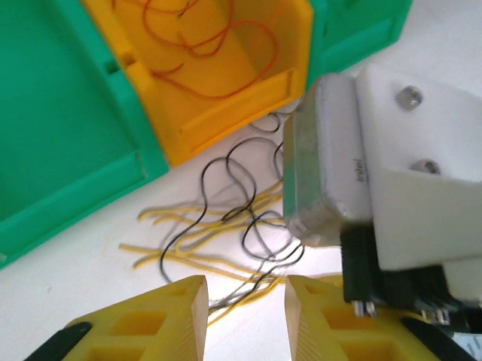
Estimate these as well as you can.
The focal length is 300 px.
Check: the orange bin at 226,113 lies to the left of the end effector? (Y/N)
Y
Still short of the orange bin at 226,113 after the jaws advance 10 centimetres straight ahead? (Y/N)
Y
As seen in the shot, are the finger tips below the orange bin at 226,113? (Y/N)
Y
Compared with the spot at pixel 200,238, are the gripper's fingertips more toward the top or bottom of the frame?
bottom
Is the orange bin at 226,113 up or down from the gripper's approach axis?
up
